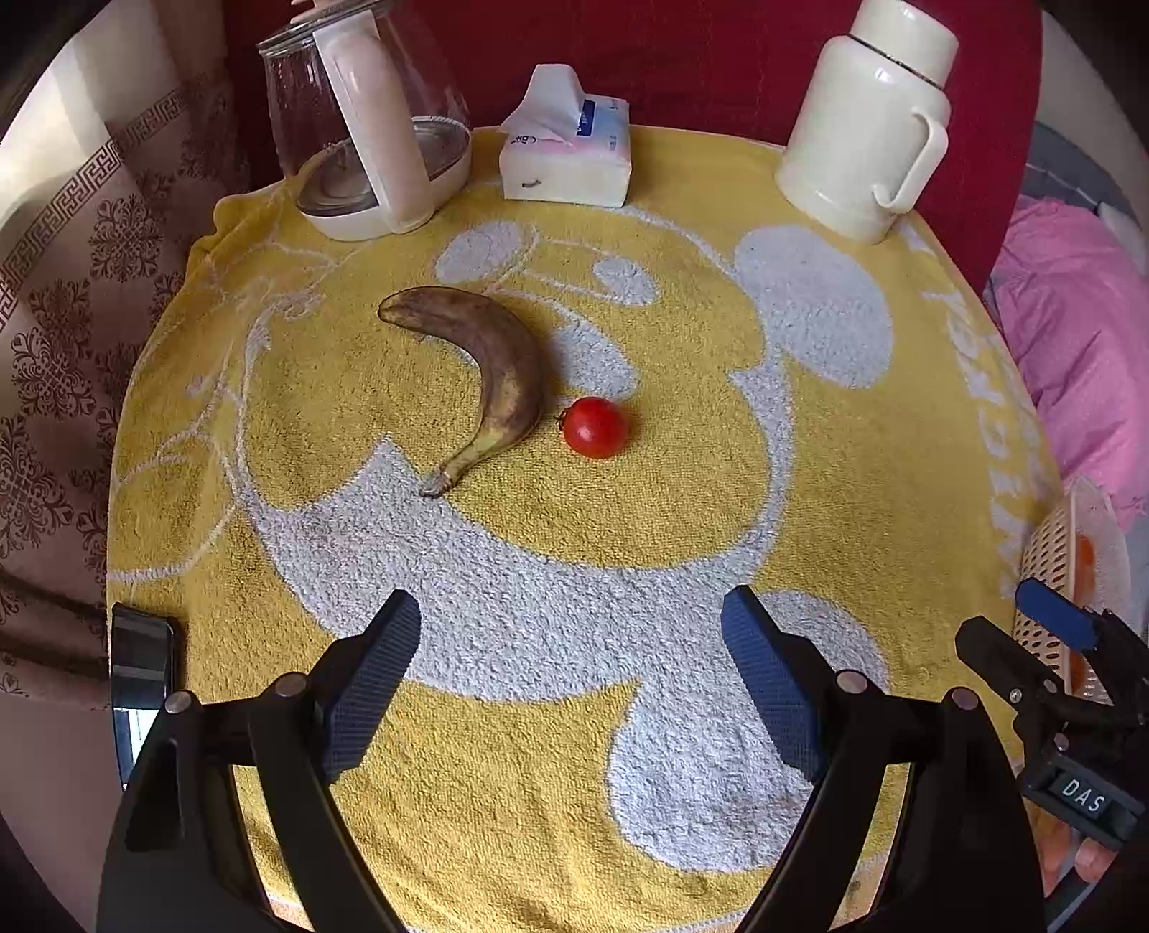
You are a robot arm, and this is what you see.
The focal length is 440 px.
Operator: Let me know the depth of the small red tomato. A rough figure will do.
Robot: 8 in
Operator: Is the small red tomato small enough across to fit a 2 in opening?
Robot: yes
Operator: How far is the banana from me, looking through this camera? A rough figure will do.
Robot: 8 in
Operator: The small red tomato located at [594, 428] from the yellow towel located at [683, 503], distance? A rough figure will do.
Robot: 2 in
